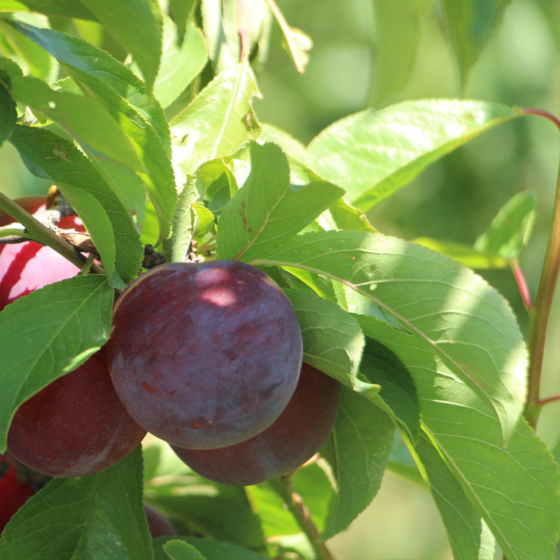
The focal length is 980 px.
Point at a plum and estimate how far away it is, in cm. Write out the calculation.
Pixel: (205, 351)
Edge pixels: (110, 341), (300, 362)
Size in pixels = √((300 − 110)² + (362 − 341)²) = 191 px
Physical size ≈ 5.5 cm
Depth = focal length × physical size ÷ size in pixels = 980 × 5.5 ÷ 191 = 28.2 cm
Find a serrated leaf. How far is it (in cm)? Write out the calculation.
Pixel: (427, 306)
Edge pixels: (307, 233), (523, 372)
Size in pixels = √((523 − 307)² + (372 − 233)²) = 257 px
Physical size ≈ 7.8 cm
Depth = focal length × physical size ÷ size in pixels = 980 × 7.8 ÷ 257 = 29.7 cm
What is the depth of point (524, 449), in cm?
31.3
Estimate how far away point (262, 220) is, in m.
0.299
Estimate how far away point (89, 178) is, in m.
0.302
